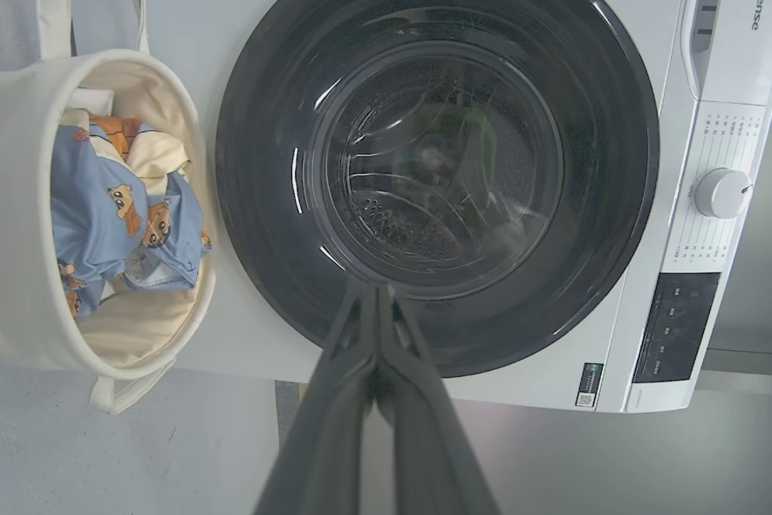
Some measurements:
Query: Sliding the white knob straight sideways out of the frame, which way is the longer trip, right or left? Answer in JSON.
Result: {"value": "left"}
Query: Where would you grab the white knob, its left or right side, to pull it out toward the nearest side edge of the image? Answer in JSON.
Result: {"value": "right"}
